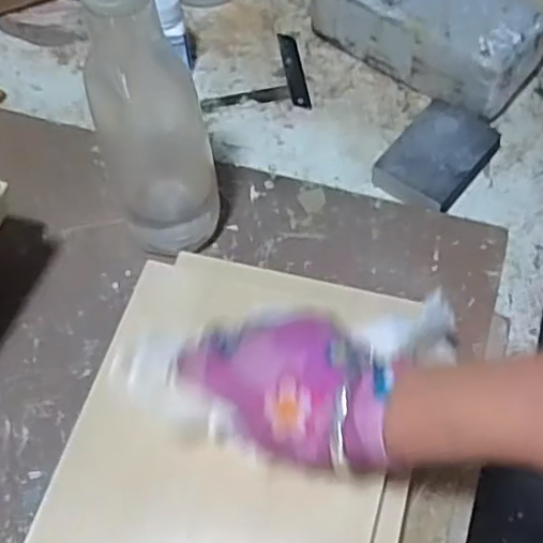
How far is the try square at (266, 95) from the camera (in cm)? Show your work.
Endpoints: (200, 102), (311, 102)
Physical size ≈ 10.6 cm
Apparent size = 311 − 200 = 111 px
Focal length ≈ 680 px
Distance from the camera = focal length × physical size ÷ apparent size = 680 × 10.6 ÷ 111 = 64.9 cm
